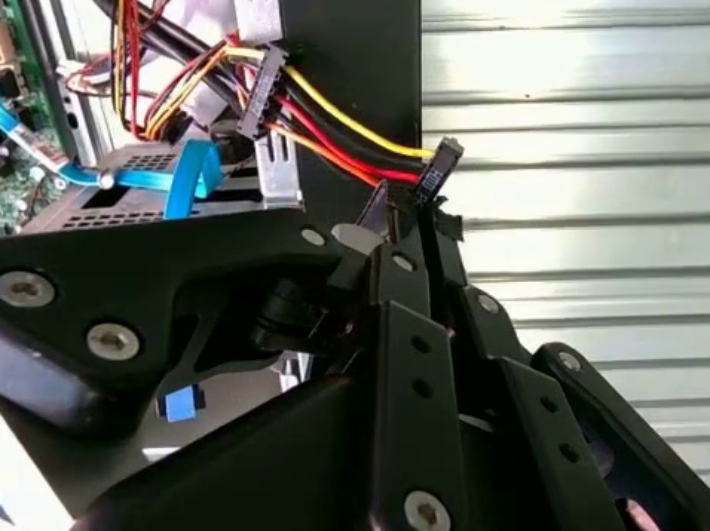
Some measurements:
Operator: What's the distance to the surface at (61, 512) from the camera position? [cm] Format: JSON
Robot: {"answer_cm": 6.2}
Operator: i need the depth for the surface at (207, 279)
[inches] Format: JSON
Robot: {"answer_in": 3.6}
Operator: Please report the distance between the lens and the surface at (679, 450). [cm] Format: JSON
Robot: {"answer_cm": 47.3}
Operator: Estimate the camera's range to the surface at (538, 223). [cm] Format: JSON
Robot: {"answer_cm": 37.7}
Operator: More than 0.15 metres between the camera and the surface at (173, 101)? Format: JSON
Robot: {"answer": true}
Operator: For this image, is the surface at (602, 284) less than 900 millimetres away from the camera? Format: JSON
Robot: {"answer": true}
